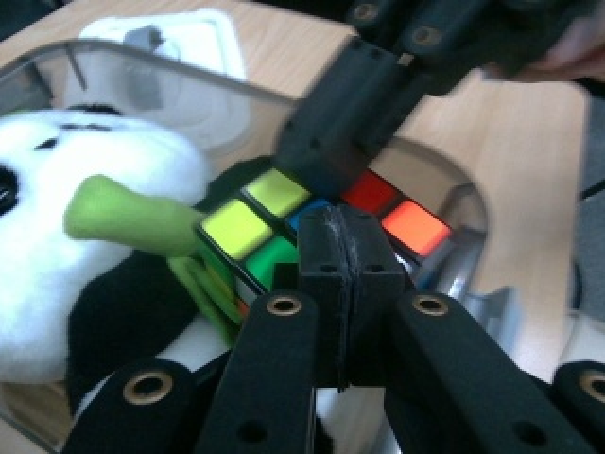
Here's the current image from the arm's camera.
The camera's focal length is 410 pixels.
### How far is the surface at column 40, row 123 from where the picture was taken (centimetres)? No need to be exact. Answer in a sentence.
From the lens, the surface at column 40, row 123 is about 18 centimetres away.

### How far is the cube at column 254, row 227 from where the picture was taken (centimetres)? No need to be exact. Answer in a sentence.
From the lens, the cube at column 254, row 227 is about 11 centimetres away.

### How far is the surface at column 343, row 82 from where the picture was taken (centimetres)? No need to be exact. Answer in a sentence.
From the lens, the surface at column 343, row 82 is about 10 centimetres away.

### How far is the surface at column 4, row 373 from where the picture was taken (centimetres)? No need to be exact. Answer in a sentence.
From the lens, the surface at column 4, row 373 is about 15 centimetres away.

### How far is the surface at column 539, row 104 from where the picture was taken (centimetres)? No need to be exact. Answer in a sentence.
From the lens, the surface at column 539, row 104 is about 40 centimetres away.

